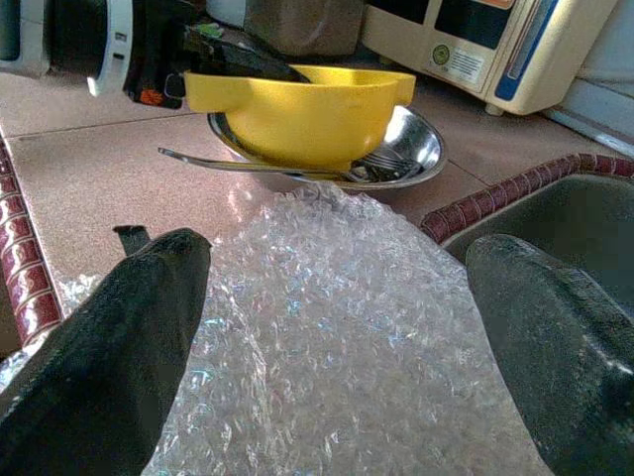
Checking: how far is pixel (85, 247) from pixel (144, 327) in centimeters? 15.5 centimeters
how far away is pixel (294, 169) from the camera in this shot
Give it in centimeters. 22.8 centimeters
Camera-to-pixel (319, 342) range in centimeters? 13.1 centimeters
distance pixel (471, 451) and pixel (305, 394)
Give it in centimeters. 5.0 centimeters
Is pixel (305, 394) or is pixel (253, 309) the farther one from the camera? pixel (253, 309)
